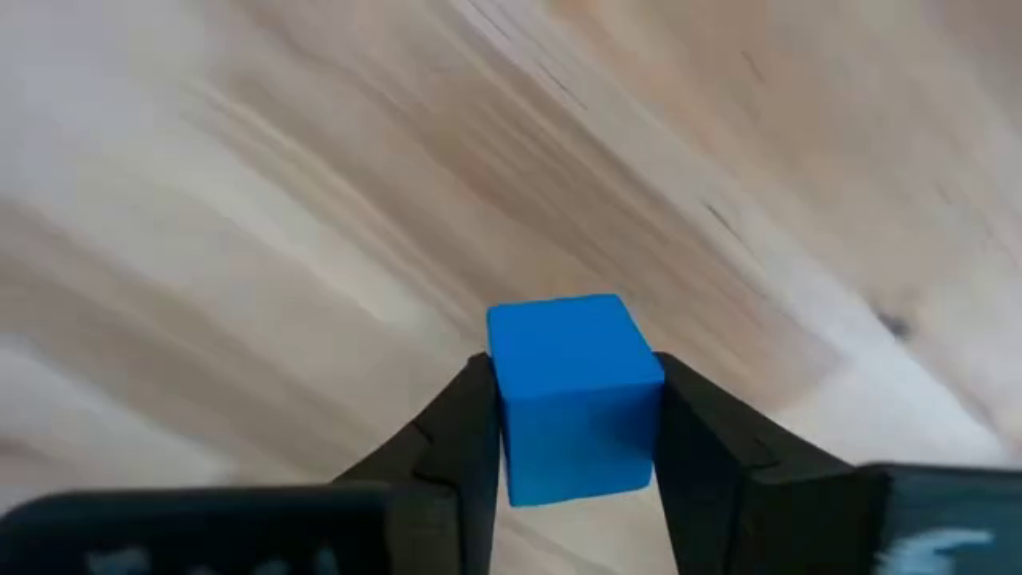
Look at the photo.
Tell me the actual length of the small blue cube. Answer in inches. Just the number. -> 1.6
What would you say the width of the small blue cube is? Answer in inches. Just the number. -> 1.1
